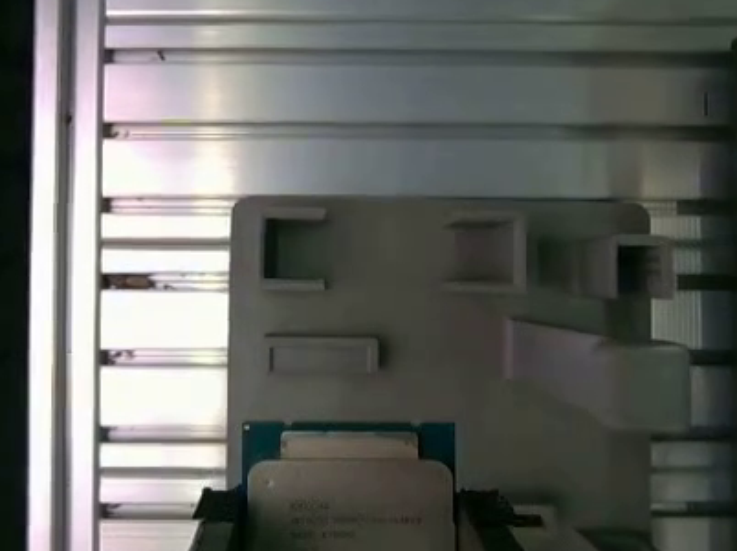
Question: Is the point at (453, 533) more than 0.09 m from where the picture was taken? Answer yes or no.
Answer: yes

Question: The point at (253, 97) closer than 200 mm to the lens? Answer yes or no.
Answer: no

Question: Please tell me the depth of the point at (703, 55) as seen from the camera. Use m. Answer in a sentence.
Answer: Looking through the camera, the point at (703, 55) is about 0.396 m away.

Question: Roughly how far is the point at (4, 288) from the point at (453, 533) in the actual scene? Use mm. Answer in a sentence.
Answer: A string stretched from the point at (4, 288) to the point at (453, 533) would measure 1158 mm.

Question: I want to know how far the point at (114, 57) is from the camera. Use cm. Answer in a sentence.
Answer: The point at (114, 57) lies at roughly 37.3 cm from the camera.

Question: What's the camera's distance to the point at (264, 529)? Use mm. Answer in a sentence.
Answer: Looking through the camera, the point at (264, 529) is about 143 mm away.

